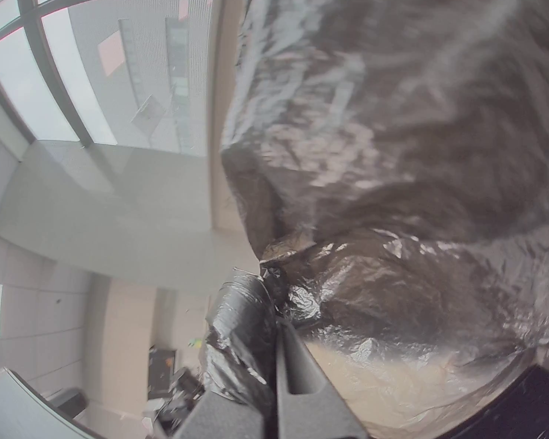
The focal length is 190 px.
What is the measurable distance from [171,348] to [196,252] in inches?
78.47

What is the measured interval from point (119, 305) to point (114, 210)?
1.765 m

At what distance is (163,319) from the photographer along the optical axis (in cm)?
218.6

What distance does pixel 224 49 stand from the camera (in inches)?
11.77

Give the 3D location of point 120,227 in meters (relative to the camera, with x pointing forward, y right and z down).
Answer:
(1.027, -0.998, 0.052)

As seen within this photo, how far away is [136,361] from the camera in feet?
5.642

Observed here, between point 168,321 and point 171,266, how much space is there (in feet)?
5.840

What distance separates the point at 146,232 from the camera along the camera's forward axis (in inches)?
42.66

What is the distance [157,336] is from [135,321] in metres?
0.366

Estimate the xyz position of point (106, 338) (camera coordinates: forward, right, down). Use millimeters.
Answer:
(1681, -2157, 1542)

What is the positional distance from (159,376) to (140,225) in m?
2.267

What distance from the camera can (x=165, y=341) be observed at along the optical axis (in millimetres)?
2087

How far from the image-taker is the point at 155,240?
1.089 meters

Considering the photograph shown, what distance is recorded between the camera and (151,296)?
2127 millimetres

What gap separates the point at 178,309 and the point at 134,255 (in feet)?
5.617

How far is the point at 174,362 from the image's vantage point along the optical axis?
199.9 centimetres

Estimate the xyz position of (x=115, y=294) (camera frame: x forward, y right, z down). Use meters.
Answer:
(1.952, -2.086, 0.991)

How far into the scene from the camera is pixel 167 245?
110.4cm
